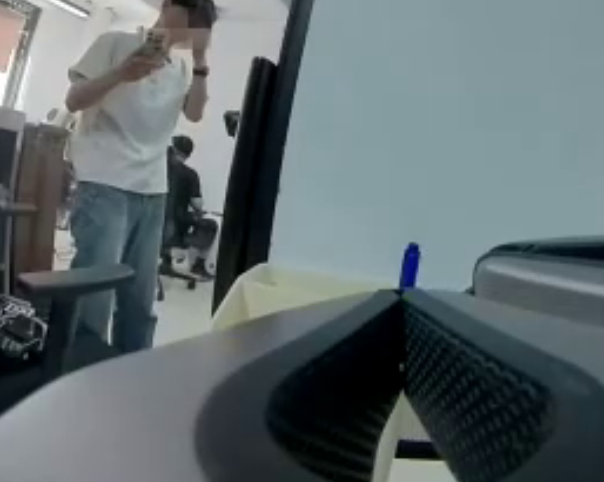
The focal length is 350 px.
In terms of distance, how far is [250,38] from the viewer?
114.93 inches

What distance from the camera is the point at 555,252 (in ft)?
0.360

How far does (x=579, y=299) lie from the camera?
87 mm

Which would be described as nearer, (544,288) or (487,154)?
(544,288)

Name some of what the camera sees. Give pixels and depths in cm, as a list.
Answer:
- blue cap (407,264): 22.6 cm

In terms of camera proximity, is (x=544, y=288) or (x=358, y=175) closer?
(x=544, y=288)

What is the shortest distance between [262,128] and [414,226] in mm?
148

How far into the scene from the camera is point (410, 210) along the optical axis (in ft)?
0.895

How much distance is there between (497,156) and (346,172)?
0.407ft

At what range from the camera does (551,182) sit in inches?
9.46

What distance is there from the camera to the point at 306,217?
0.967ft

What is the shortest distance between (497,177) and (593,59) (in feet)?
0.475

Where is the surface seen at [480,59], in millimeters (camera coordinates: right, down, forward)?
(145, -145, 239)

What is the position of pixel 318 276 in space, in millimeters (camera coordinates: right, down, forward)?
(13, 29, 297)

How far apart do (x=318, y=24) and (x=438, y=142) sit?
14.8 cm

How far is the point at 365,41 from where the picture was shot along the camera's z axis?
262 mm

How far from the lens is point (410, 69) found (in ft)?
0.839
